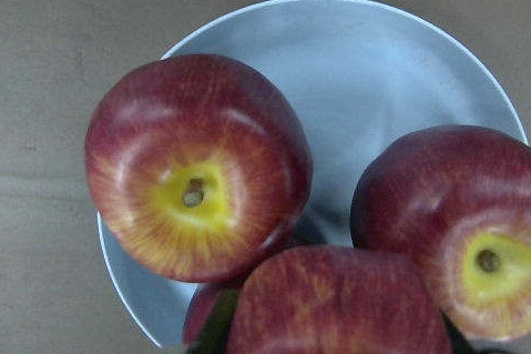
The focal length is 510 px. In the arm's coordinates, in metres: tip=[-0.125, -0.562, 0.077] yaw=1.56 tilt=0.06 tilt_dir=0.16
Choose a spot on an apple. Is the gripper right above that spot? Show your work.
Apple: pixel (461, 199)
Going straight down, the gripper lands at: (309, 233)
Error right in the image ≈ 0.046 m
Error up in the image ≈ 0.034 m
Image right, in the arm's axes = (cos(yaw), sin(yaw)) = (cos(1.56), sin(1.56)) = (0.011, 1.000)
Image up, in the arm's axes = (-sin(yaw), cos(yaw)) = (-1.000, 0.011)
Move = error right × image right + error up × image up = 0.046 × (0.011, 1.000) + 0.034 × (-1.000, 0.011) = (-0.033, 0.046) m
New position = tip + move = (-0.125, -0.562) + (-0.033, 0.046) = (-0.158, -0.516) m
Distance to move = √((-0.033)² + 0.046²) = 0.057 m
Lined up (within 0.02 m)? 0.057 ≥ 0.02, so no
